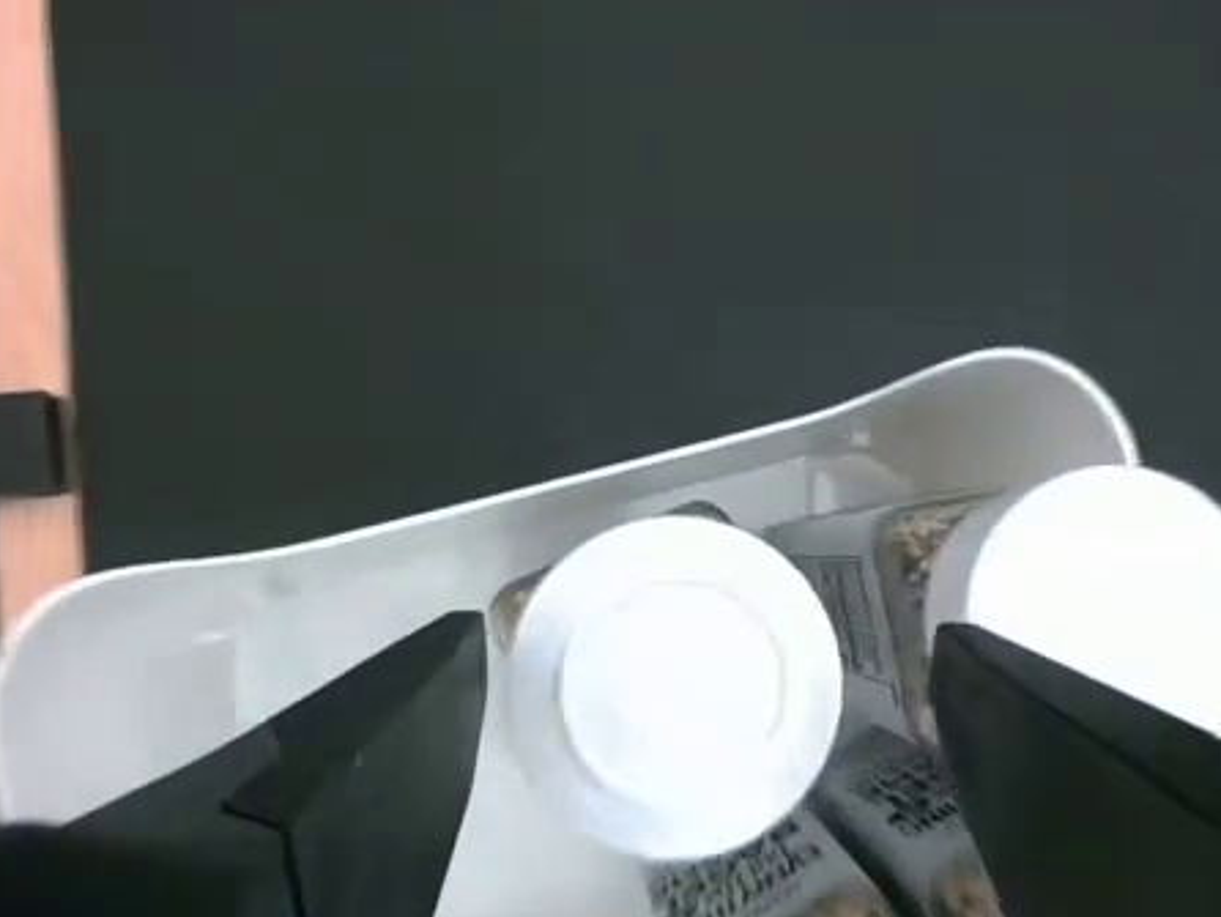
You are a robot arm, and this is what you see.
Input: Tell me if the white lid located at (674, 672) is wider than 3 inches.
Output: no
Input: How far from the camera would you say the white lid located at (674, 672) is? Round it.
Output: Estimated at 4 inches.
